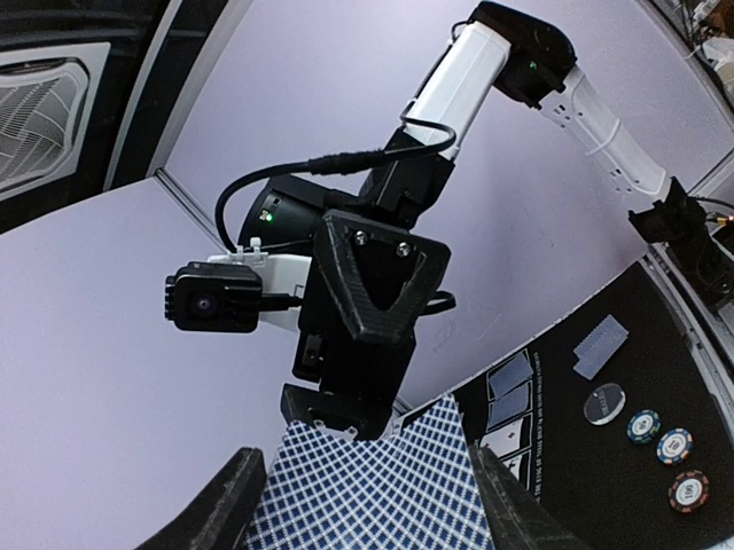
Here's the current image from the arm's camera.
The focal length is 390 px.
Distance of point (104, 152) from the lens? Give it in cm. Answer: Approximately 183.6 cm.
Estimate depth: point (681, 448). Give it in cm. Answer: Depth: 26.6 cm.
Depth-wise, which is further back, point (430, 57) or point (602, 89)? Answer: Point (430, 57), by depth.
